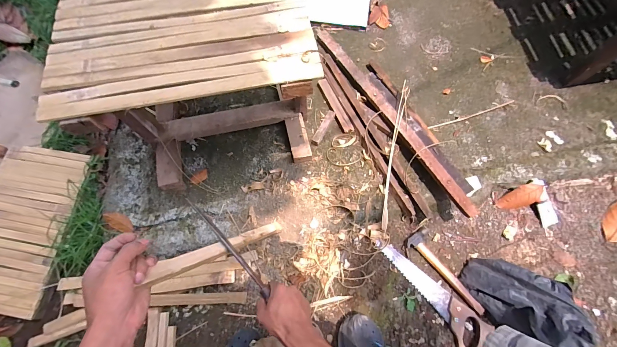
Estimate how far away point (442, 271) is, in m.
0.72
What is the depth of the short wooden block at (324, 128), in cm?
85.4
